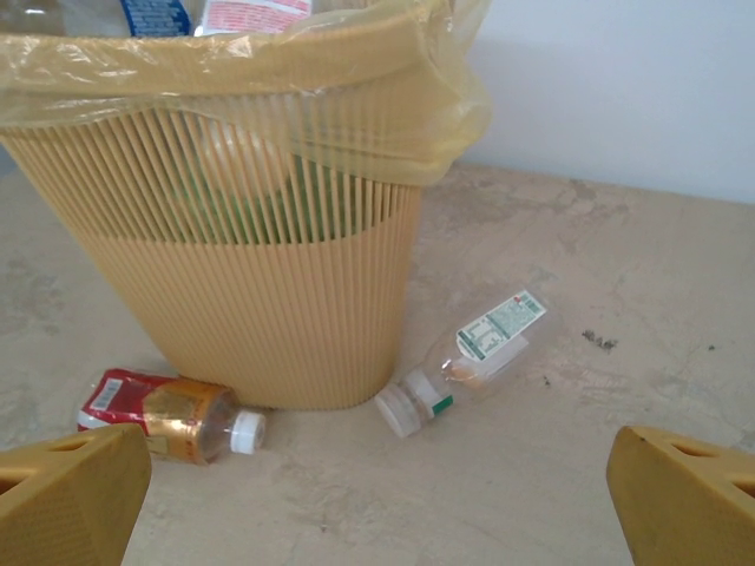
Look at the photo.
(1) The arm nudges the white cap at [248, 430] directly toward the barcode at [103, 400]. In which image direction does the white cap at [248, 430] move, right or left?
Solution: left
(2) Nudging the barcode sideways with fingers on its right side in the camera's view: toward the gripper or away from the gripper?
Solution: away from the gripper
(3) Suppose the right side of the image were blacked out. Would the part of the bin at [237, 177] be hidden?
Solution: no
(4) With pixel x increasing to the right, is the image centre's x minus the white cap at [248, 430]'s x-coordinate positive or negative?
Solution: positive
